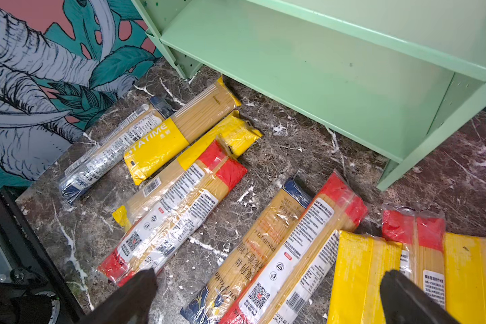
Question: Swinging the camera left or right would put the yellow pack seen at <479, 260> closer to the centre of view. Which is it?
Answer: right

Question: Sweeping a sheet leftward across the whole view, which ends up covered last: the yellow pack seen at <479, 260> or the yellow-ended pack seen at <151, 151>?
Answer: the yellow-ended pack

Question: If the photo were read like a map with north at the top, which of the yellow-ended pack seen at <151, 151> or the yellow pack seen at <479, 260> would be further north?
Answer: the yellow-ended pack

